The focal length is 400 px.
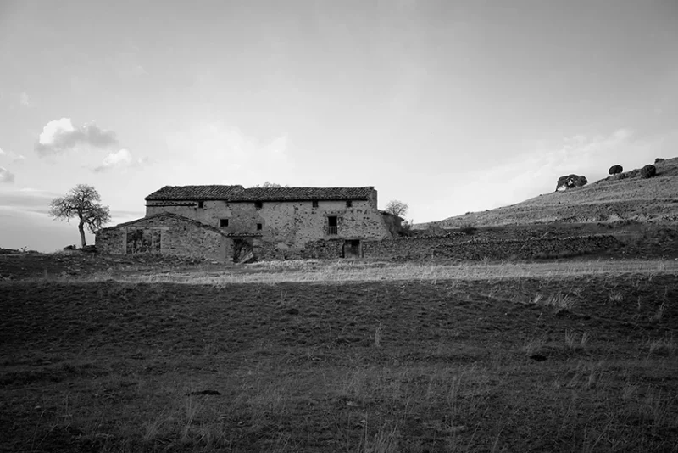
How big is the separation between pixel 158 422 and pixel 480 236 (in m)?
32.3

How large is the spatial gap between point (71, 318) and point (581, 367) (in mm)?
12954

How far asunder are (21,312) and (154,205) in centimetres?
2796

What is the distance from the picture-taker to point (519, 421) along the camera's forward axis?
560cm

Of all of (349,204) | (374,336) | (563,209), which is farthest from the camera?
(563,209)

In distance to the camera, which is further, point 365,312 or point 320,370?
point 365,312

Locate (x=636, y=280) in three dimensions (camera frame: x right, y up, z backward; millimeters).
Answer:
(11167, -2017, -15000)

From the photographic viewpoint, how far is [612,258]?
2525 cm

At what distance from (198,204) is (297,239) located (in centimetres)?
1015

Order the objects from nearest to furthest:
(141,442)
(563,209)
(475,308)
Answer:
1. (141,442)
2. (475,308)
3. (563,209)

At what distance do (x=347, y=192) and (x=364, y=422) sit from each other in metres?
32.9

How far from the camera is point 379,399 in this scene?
6363mm

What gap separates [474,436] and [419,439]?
749mm

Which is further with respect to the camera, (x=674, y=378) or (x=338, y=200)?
(x=338, y=200)

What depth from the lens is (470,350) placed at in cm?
948

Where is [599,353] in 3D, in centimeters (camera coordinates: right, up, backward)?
(622, -303, -955)

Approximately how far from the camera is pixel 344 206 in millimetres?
37250

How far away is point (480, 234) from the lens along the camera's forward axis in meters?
34.9

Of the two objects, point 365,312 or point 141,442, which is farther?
point 365,312

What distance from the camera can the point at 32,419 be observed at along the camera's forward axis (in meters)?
5.47

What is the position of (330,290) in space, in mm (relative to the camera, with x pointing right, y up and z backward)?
(-284, -2260, -14133)

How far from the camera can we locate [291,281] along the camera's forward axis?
1566 cm

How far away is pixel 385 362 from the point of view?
882cm
